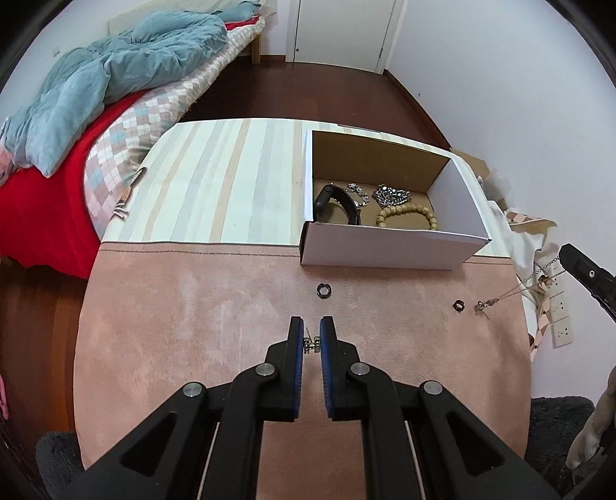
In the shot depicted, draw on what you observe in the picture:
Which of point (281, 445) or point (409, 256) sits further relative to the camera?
point (409, 256)

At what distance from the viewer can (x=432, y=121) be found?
3.884 feet

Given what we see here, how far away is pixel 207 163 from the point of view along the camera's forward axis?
0.275 meters

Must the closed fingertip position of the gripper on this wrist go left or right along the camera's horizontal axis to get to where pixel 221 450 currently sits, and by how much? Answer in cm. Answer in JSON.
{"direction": "left", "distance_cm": 2.2}

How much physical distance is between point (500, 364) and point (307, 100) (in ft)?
4.999

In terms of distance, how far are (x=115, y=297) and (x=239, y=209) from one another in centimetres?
16.9

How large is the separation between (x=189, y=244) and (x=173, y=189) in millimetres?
92

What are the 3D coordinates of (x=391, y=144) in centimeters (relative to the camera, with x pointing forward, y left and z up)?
(22.4, -8.9, 12.8)

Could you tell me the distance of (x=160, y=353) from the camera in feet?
0.557

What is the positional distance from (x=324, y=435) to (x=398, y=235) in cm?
17.6

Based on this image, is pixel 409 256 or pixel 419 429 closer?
pixel 419 429

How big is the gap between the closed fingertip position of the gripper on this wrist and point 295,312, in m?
0.076

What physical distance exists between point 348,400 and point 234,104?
1512 millimetres

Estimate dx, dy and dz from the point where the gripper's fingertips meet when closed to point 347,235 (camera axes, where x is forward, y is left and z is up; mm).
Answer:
(45, -28, 54)

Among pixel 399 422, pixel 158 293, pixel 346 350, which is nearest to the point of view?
pixel 399 422

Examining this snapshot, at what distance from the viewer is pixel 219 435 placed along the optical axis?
1.89 inches

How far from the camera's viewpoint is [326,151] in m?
0.239

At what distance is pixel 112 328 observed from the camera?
0.169 meters

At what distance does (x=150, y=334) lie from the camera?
0.175 metres

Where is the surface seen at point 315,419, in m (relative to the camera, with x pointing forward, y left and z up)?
(0.164, -0.005, -0.131)

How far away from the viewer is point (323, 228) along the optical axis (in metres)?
0.166

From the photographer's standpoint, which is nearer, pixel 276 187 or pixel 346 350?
pixel 346 350

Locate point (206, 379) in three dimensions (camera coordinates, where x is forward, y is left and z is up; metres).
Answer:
(0.167, 0.087, -0.100)

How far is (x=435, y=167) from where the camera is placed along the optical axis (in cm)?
24.8

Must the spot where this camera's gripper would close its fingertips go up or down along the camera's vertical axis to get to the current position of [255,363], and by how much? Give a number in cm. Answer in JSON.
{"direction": "down", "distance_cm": 5.0}

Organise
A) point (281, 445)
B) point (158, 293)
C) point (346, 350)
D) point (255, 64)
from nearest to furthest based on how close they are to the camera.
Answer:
point (346, 350) → point (281, 445) → point (158, 293) → point (255, 64)

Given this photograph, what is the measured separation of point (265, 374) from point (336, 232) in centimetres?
11.8
